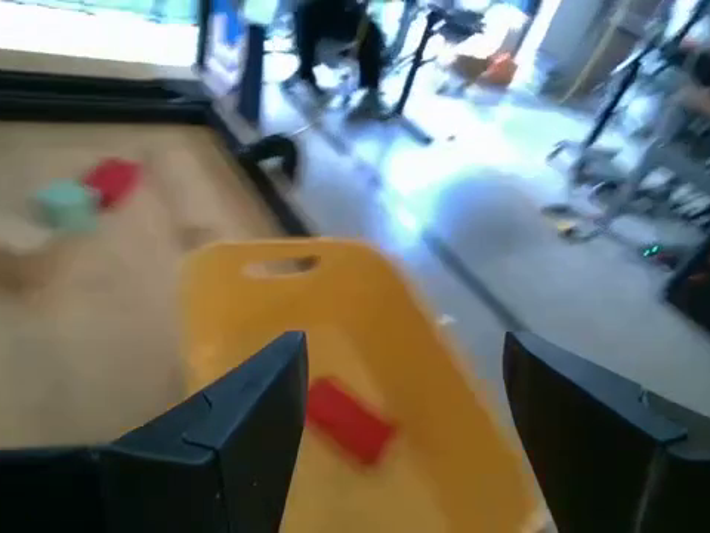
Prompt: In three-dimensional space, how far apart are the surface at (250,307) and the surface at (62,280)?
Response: My estimate is 13.6 centimetres.

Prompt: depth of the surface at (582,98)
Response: The camera is 431.7 centimetres from the surface at (582,98).

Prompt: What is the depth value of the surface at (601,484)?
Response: That's 6.9 centimetres.

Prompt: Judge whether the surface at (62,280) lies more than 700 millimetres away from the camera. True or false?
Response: false

